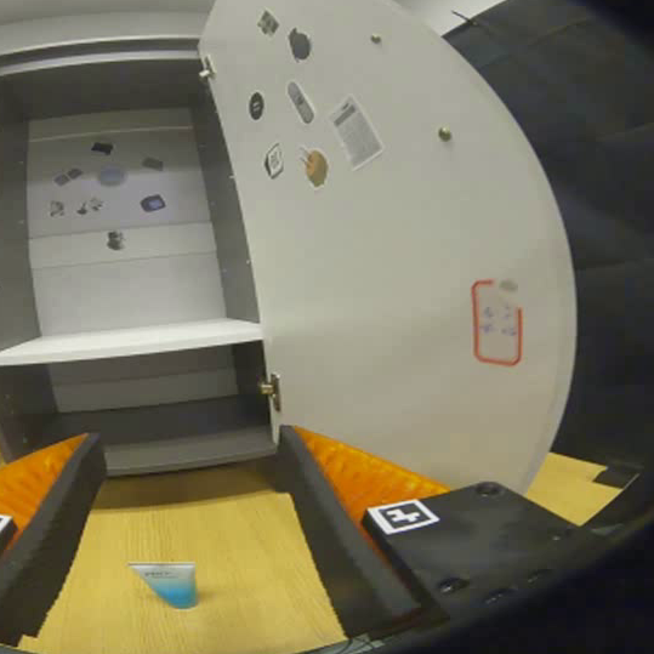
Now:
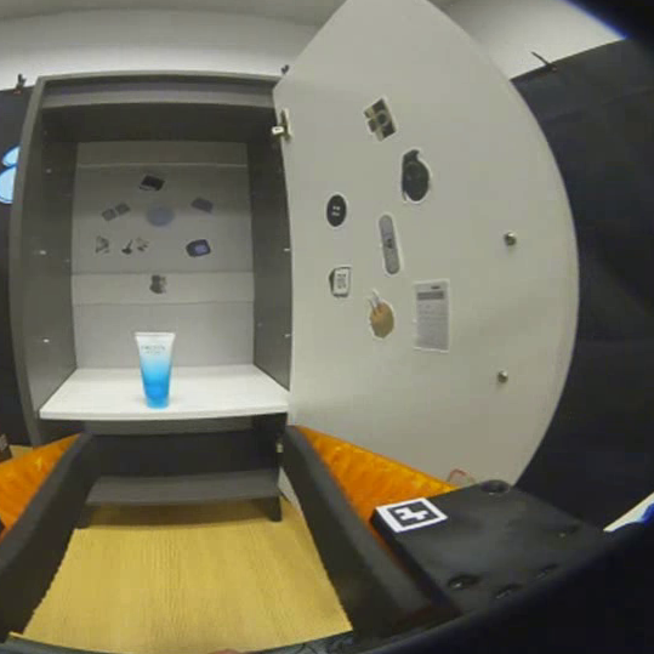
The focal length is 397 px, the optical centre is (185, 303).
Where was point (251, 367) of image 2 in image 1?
[223, 318]
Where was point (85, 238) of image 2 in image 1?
[40, 203]
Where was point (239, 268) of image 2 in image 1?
[196, 220]
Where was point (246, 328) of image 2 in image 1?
[213, 280]
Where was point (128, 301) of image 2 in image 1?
[87, 260]
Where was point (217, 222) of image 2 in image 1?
[169, 178]
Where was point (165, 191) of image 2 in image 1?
[115, 154]
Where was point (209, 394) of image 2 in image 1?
[175, 335]
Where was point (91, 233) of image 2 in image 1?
[46, 198]
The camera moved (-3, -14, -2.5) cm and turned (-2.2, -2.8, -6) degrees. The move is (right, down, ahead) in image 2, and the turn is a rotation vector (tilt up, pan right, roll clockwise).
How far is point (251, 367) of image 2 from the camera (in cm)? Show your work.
Same point in image 1: (223, 318)
Lens distortion: too large to triangulate
Depth ≈ 80.6 cm
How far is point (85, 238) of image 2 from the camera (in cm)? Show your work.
Same point in image 1: (40, 203)
Lens distortion: too large to triangulate
Depth ≈ 80.2 cm
